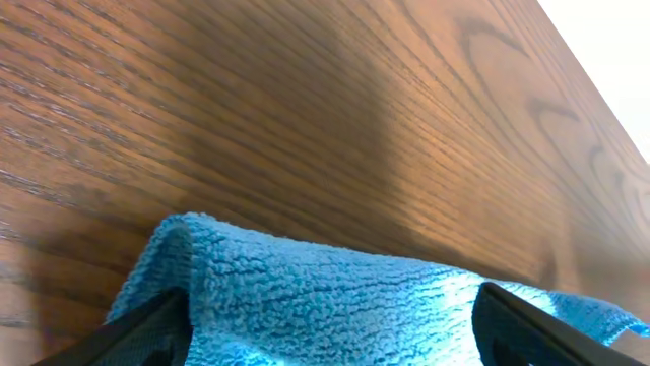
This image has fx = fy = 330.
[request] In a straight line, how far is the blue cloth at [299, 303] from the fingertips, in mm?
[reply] 10 millimetres
